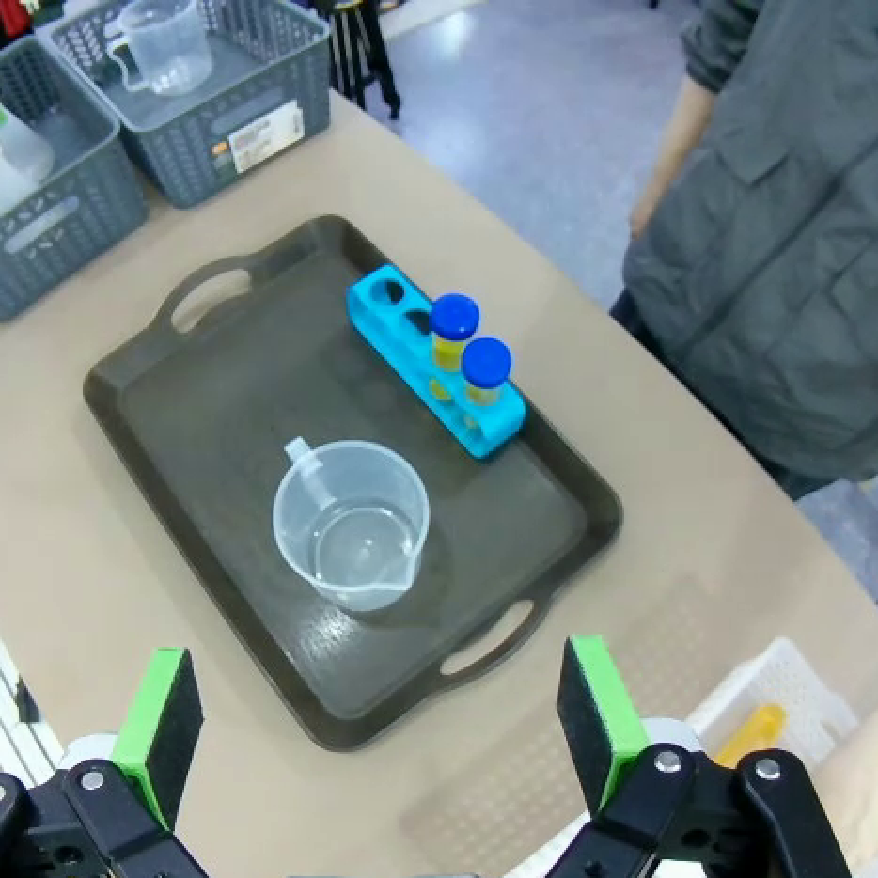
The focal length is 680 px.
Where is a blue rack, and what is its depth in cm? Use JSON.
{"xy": [388, 309], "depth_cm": 52.5}
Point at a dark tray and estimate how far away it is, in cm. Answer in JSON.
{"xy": [200, 408], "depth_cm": 57.3}
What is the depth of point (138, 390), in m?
0.586
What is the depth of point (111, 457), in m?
0.569
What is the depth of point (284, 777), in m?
0.465
